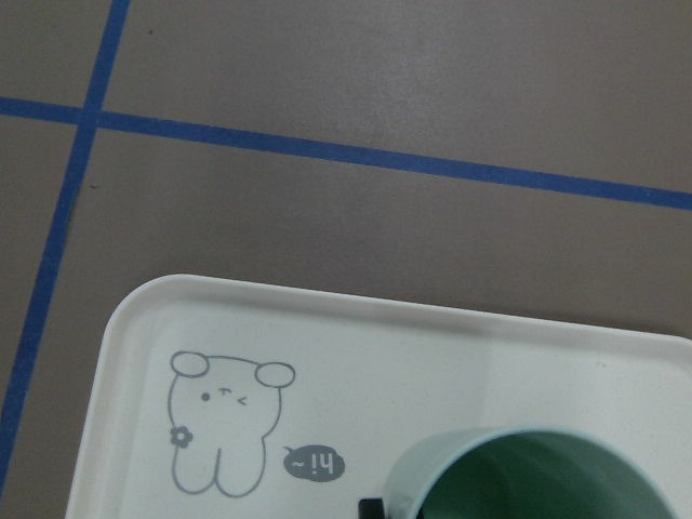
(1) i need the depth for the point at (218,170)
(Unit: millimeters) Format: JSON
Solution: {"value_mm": 268}
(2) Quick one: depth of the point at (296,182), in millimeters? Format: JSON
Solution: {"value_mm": 269}
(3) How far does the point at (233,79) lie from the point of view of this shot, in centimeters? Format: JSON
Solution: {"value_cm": 28.0}
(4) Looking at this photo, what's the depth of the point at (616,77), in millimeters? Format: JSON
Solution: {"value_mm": 295}
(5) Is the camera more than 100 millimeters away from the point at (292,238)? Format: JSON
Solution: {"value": true}
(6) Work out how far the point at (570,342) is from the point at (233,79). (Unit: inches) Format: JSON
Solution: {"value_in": 9.0}
